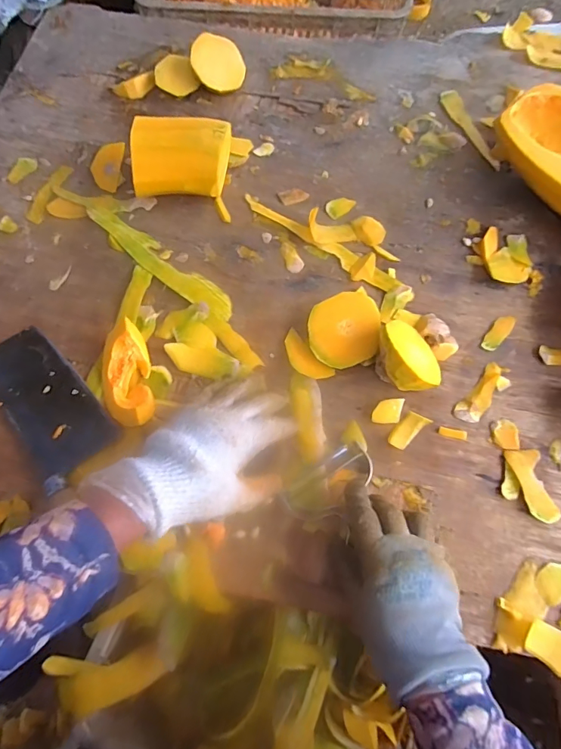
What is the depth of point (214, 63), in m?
0.574
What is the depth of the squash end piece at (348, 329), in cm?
47.2
